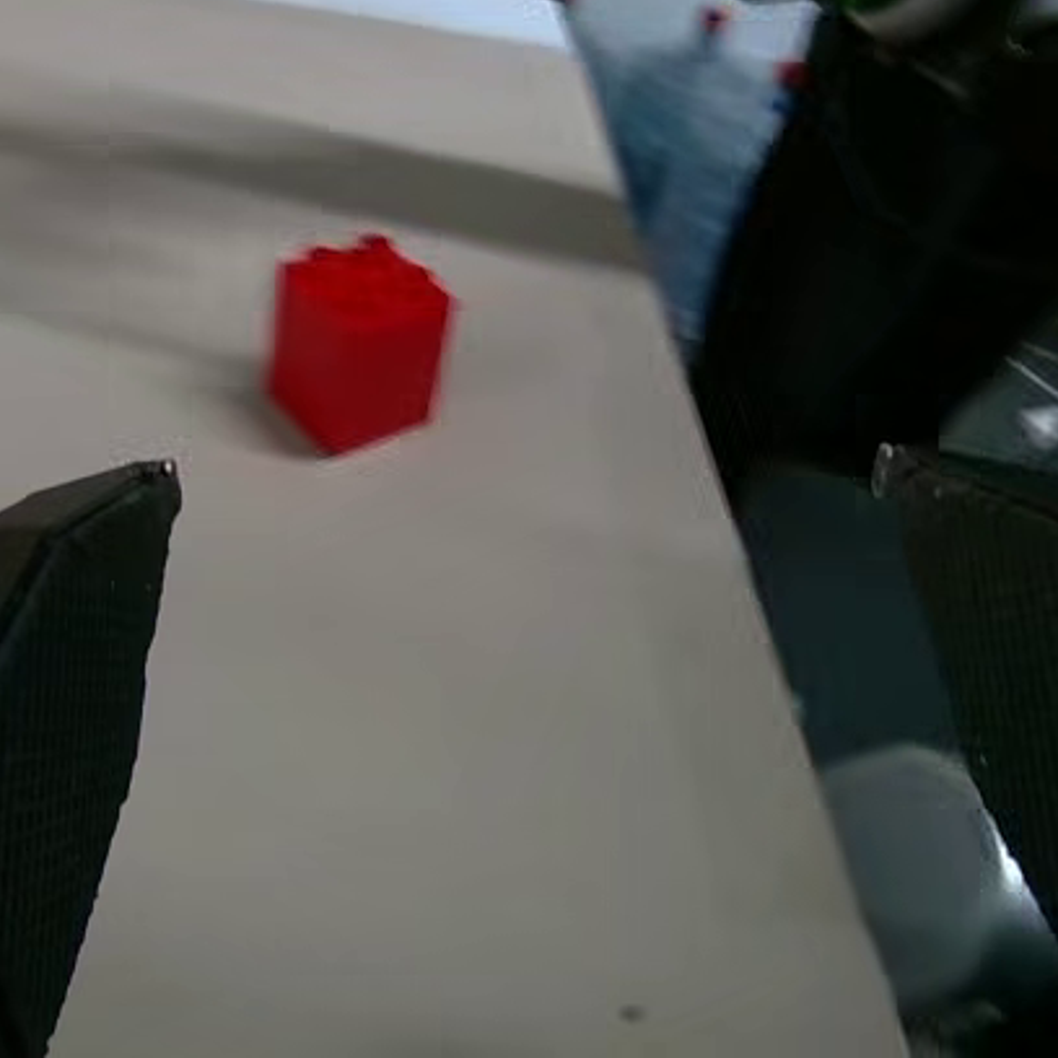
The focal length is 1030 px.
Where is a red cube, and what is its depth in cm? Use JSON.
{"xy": [359, 346], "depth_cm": 22.4}
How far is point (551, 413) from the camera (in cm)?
27.0
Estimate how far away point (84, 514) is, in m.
0.083
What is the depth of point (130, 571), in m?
0.089
